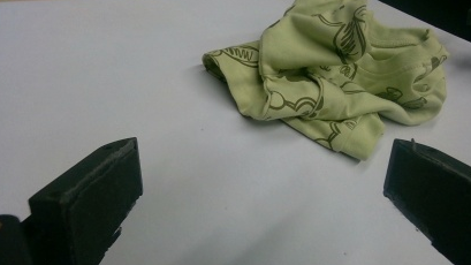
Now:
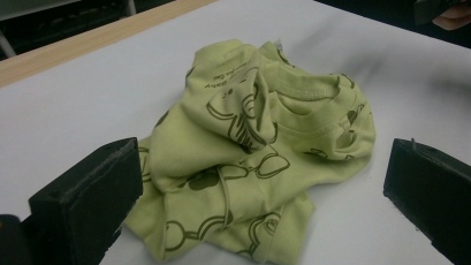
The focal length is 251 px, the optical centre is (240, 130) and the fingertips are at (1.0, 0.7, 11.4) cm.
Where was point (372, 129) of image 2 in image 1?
[444, 90]
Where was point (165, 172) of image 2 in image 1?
[272, 58]
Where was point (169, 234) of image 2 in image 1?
[273, 98]
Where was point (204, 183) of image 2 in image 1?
[299, 78]
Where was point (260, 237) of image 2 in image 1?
[341, 129]
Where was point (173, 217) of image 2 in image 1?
[275, 90]
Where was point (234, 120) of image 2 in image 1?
[342, 27]
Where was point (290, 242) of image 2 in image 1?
[366, 139]
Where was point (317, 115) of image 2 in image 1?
[400, 56]
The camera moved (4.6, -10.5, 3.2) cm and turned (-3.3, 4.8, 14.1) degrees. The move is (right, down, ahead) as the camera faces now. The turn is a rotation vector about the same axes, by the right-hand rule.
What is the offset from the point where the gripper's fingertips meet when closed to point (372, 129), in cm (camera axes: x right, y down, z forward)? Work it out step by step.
In image 1: (444, 90)
Lens distortion: small
Corrected for the turn = (444, 90) rotated by (3.3, -4.8, -14.1) degrees = (398, 34)
Shift in y = 34 - 129 = -95 px
Pixels from centre = 34 - 130 = -96 px
Depth = (focal length * move down - pixels from centre * move ahead) / shift = (251 * (-10.5) - (-96) * 3.2) / (-95) = (-2635.5 - (-307.2)) / (-95) = -2328.3 / (-95) = 24.5 cm
Right of the camera = (x - centre x) * depth / focal length = (372 - 240) * 24.5 / 251 = 12.9 cm
Down from the camera = (y - centre y) * depth / focal length = (129 - 130) * 24.5 / 251 = -0.1 cm
Offset = (right, down, depth) - fingertips = (12.9, -0.1, 24.5) - (1.0, 0.7, 11.4) = (11.9, -0.8, 13.1) cm
Between the fingers? no
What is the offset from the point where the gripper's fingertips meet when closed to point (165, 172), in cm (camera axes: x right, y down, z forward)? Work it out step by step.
In image 1: (272, 58)
Lens distortion: small
Corrected for the turn = (272, 58) rotated by (3.3, -4.8, -14.1) degrees = (231, 39)
Shift in y = 39 - 172 = -133 px
Pixels from centre = 39 - 130 = -91 px
Depth = (focal length * move down - pixels from centre * move ahead) / shift = (251 * (-10.5) - (-91) * 3.2) / (-133) = (-2635.5 - (-291.2)) / (-133) = -2344.3 / (-133) = 17.6 cm
Right of the camera = (x - centre x) * depth / focal length = (165 - 240) * 17.6 / 251 = -5.3 cm
Down from the camera = (y - centre y) * depth / focal length = (172 - 130) * 17.6 / 251 = 2.9 cm
Offset = (right, down, depth) - fingertips = (-5.3, 2.9, 17.6) - (1.0, 0.7, 11.4) = (-6.3, 2.2, 6.2) cm
Between the fingers? no
